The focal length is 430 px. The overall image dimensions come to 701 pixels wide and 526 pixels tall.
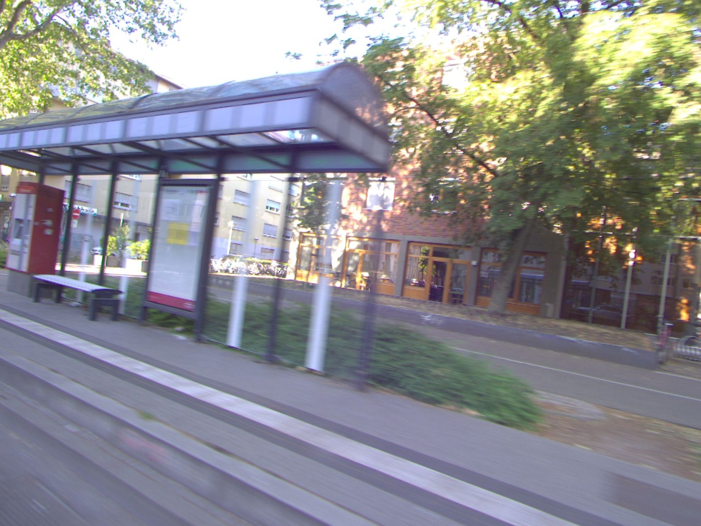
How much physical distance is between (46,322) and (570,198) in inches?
419

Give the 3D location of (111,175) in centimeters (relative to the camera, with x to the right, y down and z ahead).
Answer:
(-395, -139, 726)

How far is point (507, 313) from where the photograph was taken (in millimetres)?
16551

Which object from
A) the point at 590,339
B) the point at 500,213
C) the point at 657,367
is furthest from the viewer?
the point at 500,213

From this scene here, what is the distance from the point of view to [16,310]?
21.3 ft

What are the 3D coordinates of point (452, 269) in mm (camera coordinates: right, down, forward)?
(5310, 325, 22322)

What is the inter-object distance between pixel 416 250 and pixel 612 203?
965cm

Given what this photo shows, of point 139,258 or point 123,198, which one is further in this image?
point 123,198

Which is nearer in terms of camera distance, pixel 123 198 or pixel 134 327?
pixel 134 327

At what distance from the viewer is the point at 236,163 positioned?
5.83 m

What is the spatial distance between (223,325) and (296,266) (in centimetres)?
2090

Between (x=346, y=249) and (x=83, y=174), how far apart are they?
1832cm

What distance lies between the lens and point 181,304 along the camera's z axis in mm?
6150

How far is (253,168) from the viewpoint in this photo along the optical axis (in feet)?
18.4

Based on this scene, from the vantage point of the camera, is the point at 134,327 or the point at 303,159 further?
the point at 134,327

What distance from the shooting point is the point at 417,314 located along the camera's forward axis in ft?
41.5

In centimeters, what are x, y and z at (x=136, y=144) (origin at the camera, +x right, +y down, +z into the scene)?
(-238, -126, 489)

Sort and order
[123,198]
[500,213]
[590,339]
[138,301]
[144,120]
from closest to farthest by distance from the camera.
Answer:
1. [144,120]
2. [138,301]
3. [590,339]
4. [500,213]
5. [123,198]

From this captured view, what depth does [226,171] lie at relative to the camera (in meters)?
5.89

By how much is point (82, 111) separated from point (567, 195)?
10.0m

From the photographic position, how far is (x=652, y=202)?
14.7m

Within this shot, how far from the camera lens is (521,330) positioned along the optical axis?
11.1 metres

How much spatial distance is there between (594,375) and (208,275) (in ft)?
24.0
